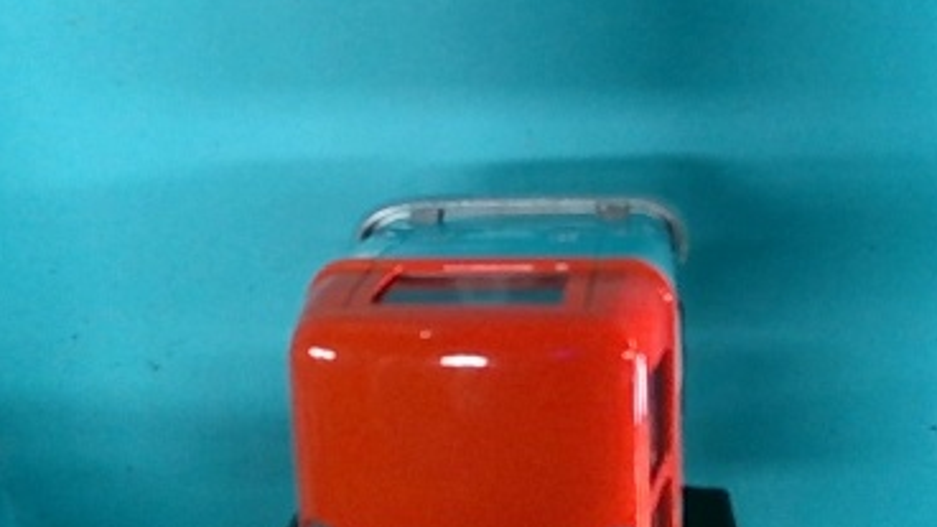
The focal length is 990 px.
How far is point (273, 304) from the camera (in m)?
0.205
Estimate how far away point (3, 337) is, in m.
0.203
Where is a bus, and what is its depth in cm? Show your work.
Pixel: (487, 357)
Edge pixels: (299, 493), (681, 493)
Span in pixels = 681 - 299 = 382 px
Physical span ~ 4.4 cm
Depth = focal length * physical span / span in pixels = 990 * 4.4 / 382 = 11.4 cm
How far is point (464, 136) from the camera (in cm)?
19.7
